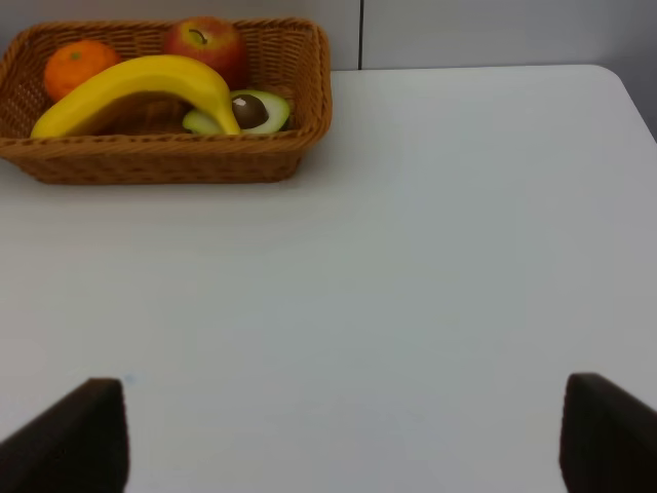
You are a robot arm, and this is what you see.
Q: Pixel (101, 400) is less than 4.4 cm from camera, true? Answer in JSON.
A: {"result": false}
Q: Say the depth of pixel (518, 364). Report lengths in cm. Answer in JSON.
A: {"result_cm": 40}
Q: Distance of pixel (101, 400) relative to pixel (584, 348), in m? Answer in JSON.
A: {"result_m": 0.36}
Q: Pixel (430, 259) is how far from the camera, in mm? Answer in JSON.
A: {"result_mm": 456}
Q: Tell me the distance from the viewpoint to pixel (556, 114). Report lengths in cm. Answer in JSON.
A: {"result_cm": 57}
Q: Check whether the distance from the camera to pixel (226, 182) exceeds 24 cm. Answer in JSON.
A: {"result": true}
